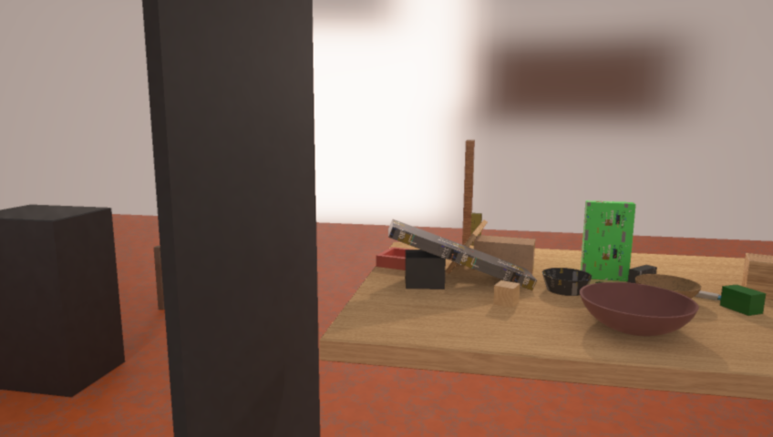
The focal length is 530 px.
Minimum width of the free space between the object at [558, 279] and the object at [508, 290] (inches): 2.7 inches
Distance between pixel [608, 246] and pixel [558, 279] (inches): 5.6 inches
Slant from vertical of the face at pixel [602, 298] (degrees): 38°
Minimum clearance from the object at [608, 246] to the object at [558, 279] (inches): 1.7 inches
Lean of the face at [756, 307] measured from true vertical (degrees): 0°
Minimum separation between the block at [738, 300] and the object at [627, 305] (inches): 4.5 inches
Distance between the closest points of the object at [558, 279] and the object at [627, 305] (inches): 2.0 inches
